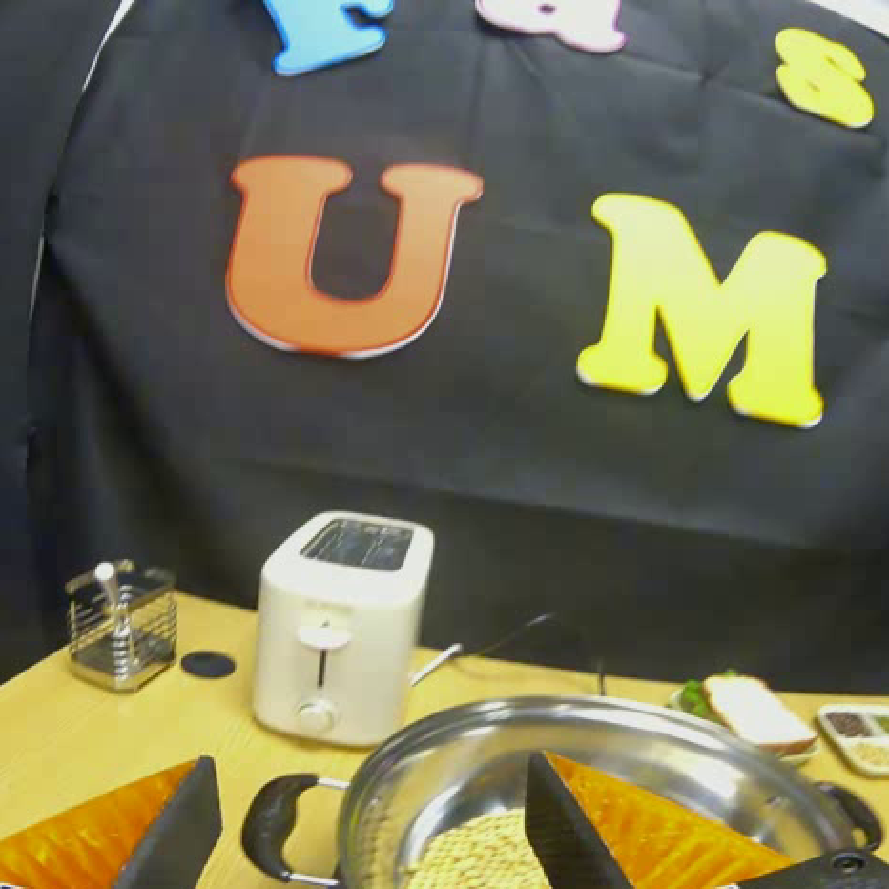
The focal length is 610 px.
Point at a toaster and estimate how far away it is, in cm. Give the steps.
Position in the image: (346, 582)
Endpoints: (258, 612), (416, 640)
Span in the image = sqrt((416 - 258)^2 + (640 - 612)^2) = 160 px
Actual span ≈ 12.1 cm
Depth = focal length * actual span / span in the image = 610 * 12.1 / 160 = 46.1 cm
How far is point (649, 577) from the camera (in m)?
0.710
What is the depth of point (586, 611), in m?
0.732
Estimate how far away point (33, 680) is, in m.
0.506
